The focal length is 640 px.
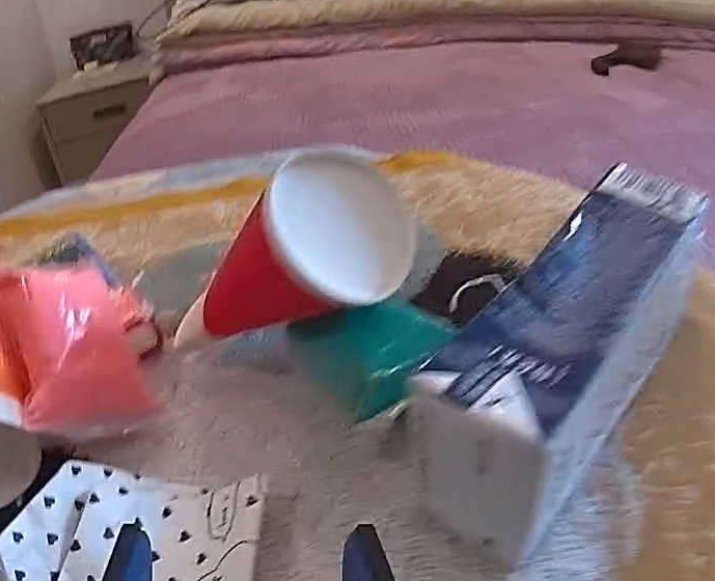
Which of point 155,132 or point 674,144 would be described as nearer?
point 674,144

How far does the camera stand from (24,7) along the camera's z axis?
1783 millimetres

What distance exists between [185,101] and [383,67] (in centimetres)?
39.2

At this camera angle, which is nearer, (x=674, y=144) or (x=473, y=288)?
(x=473, y=288)

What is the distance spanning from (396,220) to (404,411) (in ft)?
0.200

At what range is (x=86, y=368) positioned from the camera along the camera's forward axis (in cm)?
19.6

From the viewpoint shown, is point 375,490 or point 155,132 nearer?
point 375,490

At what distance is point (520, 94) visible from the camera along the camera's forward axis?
1042 millimetres

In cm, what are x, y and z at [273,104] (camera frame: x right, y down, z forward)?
(-13.9, -33.2, 109.1)

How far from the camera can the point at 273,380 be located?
0.221m

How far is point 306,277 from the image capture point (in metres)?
0.185

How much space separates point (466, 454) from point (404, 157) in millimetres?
234

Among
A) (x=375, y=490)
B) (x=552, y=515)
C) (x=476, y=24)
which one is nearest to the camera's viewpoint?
(x=552, y=515)

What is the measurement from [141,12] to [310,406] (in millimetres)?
2133

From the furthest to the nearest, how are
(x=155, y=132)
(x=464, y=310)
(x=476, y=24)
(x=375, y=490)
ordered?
(x=476, y=24), (x=155, y=132), (x=464, y=310), (x=375, y=490)

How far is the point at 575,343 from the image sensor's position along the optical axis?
0.152 meters

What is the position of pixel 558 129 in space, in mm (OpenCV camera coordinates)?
(303, -245, 902)

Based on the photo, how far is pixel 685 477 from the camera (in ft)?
0.558

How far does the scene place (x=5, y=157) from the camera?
1.650 metres

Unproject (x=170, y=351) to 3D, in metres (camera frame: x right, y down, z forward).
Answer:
(-0.072, 0.023, 0.237)

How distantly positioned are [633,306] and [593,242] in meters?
0.031

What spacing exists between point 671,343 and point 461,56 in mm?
1155

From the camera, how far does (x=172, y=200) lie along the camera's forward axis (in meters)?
0.344
